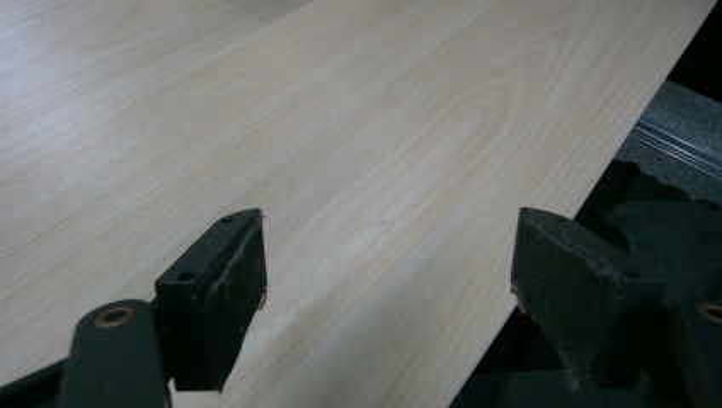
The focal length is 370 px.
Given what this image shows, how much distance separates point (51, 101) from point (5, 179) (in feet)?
0.154

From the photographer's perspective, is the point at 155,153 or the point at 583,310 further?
the point at 155,153

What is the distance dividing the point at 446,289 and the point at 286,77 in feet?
0.446

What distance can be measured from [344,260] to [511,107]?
12.3cm

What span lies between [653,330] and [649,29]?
0.265 meters

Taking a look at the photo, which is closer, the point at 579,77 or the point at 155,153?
the point at 155,153

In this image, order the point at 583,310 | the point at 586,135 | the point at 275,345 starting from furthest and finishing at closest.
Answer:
1. the point at 586,135
2. the point at 275,345
3. the point at 583,310

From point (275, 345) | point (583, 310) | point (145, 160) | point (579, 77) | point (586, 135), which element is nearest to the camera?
point (583, 310)

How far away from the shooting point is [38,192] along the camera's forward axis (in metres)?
0.150

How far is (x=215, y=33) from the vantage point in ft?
0.702

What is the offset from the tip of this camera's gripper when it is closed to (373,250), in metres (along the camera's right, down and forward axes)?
(-0.005, 0.011, 0.032)

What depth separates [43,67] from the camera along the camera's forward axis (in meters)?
0.190

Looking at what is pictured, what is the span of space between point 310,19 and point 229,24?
49 millimetres

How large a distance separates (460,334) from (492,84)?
0.139 meters

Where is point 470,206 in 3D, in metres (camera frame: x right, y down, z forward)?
(0.047, 0.001, 0.159)

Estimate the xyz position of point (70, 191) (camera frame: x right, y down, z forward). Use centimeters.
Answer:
(-12.0, -0.5, 15.2)

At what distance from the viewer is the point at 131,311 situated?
0.214ft

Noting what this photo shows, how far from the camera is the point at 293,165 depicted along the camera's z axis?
0.165 meters

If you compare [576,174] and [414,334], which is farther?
[576,174]

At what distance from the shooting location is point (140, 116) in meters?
0.176

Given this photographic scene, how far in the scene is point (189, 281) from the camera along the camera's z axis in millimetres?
66

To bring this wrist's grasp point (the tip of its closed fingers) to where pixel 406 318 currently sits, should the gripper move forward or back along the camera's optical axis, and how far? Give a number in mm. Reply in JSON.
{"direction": "forward", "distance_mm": 19}

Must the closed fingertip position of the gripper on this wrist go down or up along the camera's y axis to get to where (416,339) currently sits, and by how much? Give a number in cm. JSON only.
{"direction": "down", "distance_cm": 4.0}

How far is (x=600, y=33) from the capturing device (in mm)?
235

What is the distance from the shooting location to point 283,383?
0.388 feet

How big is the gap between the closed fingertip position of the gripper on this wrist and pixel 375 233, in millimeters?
37

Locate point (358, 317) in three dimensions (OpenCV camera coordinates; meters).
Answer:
(-0.001, 0.040, 0.131)
